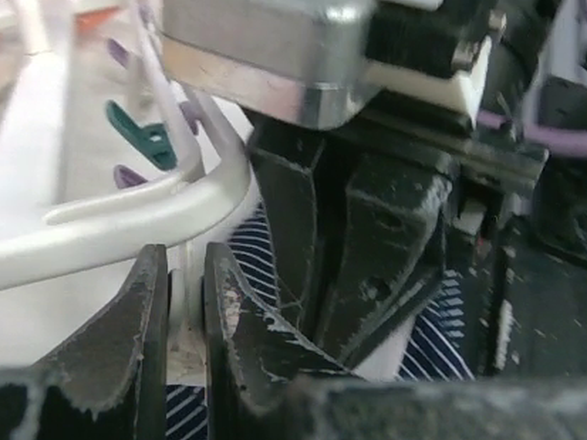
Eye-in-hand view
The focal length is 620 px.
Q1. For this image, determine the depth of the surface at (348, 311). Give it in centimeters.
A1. That's 19.2 centimeters.

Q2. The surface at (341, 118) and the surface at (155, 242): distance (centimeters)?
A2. Straight line: 5.4 centimeters.

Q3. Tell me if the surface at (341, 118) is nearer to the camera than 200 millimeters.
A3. yes

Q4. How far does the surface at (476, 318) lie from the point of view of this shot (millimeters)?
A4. 400 millimeters, roughly.

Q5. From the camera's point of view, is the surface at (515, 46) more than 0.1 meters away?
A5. yes

